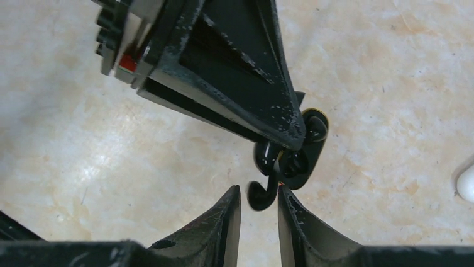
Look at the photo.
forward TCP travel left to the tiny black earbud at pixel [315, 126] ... 0.036 meters
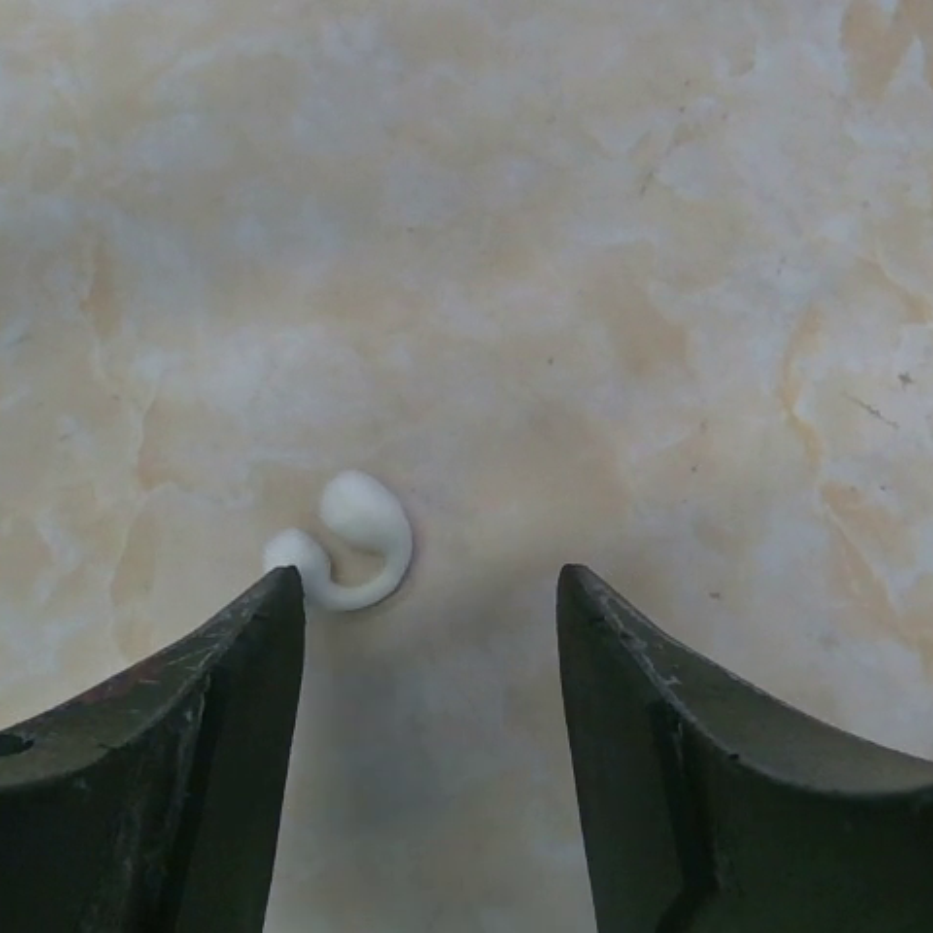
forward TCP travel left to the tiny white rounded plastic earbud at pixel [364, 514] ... 0.018 meters
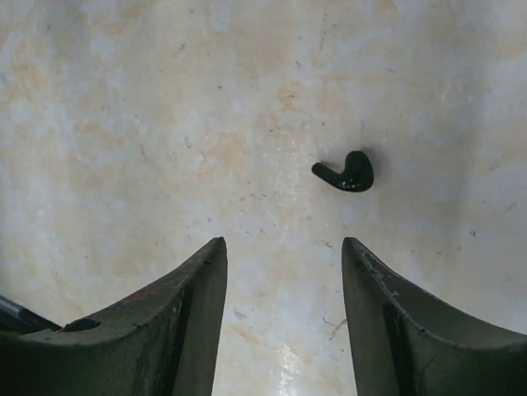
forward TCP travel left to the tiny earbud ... 0.040 meters
